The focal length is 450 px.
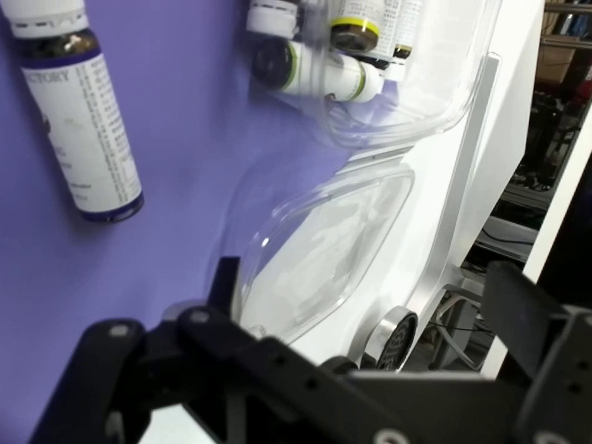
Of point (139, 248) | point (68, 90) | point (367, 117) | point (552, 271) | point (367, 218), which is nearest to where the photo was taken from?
point (68, 90)

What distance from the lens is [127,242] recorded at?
19.8 centimetres

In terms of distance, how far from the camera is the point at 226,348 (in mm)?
99

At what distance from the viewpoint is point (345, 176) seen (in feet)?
1.10

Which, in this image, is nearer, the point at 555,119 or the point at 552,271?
the point at 552,271

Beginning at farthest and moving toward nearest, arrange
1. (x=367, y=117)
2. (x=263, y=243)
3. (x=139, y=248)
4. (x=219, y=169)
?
(x=367, y=117) > (x=263, y=243) > (x=219, y=169) > (x=139, y=248)

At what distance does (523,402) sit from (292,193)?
0.716 ft

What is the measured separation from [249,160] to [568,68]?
3.65 meters

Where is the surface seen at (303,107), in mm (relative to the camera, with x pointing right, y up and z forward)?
(4, 59, 235)

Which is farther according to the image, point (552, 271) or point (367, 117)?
point (552, 271)

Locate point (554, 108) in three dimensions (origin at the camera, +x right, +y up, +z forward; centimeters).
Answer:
(183.3, 80.8, 329.0)

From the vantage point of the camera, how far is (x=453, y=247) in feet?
1.89

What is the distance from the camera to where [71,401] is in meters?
0.08

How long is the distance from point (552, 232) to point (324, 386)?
486mm

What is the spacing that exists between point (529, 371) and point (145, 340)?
0.353 feet

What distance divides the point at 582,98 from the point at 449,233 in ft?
10.75

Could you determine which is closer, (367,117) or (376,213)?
(367,117)

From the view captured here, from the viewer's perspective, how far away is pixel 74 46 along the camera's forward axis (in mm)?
133

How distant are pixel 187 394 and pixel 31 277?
0.09 m

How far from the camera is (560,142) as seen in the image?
10.861ft

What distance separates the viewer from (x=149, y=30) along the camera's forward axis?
174 millimetres

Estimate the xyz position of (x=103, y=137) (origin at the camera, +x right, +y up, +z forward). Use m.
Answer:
(-0.063, 0.027, 0.146)

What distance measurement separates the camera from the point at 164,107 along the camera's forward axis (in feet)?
0.62
